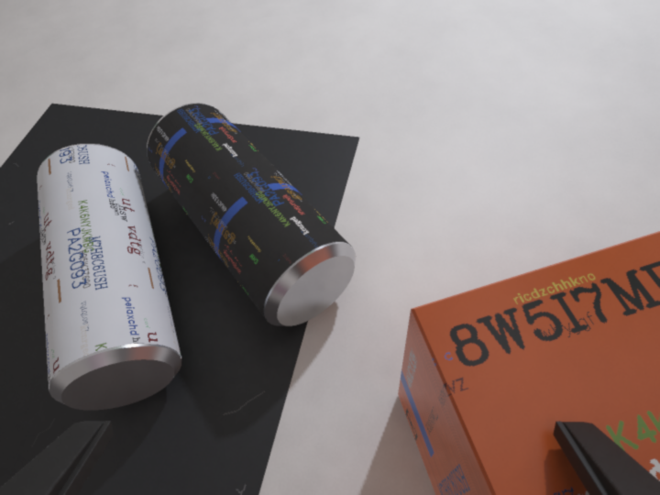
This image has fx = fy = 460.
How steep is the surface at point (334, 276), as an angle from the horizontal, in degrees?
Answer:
90
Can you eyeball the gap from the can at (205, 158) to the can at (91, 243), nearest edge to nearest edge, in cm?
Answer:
0.8
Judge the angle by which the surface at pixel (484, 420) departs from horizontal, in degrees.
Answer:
0
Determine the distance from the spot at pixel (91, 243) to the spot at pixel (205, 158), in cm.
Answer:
6.7
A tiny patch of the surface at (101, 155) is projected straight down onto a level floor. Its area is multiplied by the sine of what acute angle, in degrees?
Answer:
54
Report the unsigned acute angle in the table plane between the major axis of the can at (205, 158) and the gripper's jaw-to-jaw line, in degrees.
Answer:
53
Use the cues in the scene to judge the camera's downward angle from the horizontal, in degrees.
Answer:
57
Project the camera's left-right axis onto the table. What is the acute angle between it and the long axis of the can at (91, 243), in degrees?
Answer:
68
